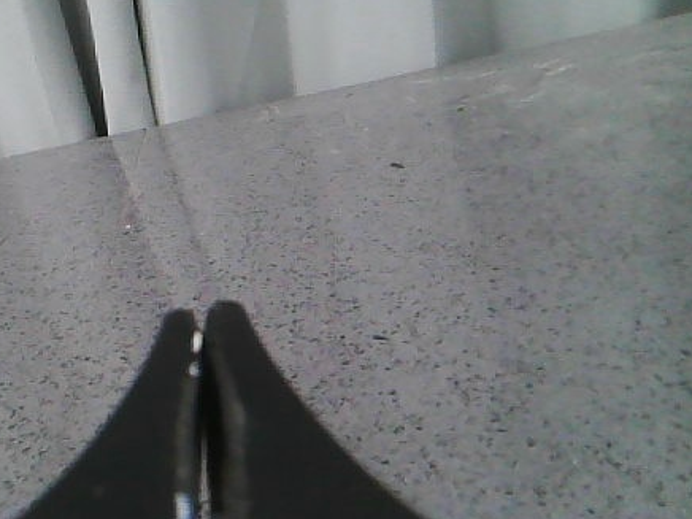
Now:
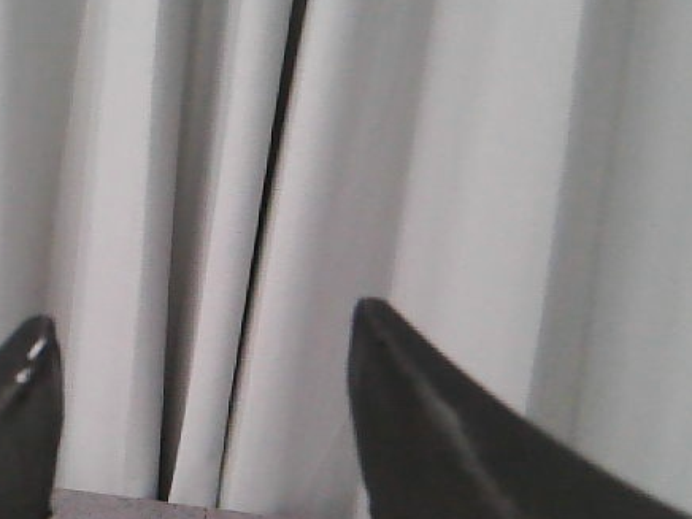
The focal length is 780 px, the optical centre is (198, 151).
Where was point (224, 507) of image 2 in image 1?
[163, 123]
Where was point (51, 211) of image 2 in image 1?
out of view
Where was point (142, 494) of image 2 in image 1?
[81, 140]
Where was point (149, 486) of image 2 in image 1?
[86, 130]
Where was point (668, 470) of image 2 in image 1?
out of view
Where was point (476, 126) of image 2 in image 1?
out of view
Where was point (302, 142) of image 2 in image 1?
out of view
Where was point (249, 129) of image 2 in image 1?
out of view
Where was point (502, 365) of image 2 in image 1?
out of view
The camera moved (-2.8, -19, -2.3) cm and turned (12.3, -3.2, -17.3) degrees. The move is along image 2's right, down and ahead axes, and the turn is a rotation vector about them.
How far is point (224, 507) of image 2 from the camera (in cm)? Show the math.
In image 1: (163, 123)
Lens distortion: small
Corrected for the turn = (163, 123) rotated by (-12.3, 3.2, 17.3) degrees = (191, 287)
Disparity in y = 287 - 507 = -220 px
Pixels from centre = 287 - 151 = 136 px
Depth = (focal length * move down - pixels from centre * move ahead) / disparity = (780 * (-19) - 136 * (-2.3)) / (-220) = (-14820 - (-312.8)) / (-220) = -14507.2 / (-220) = 65.9 cm
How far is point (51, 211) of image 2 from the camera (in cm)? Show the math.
In image 1: out of view, so can't triangulate
Depth ~ 69.6 cm
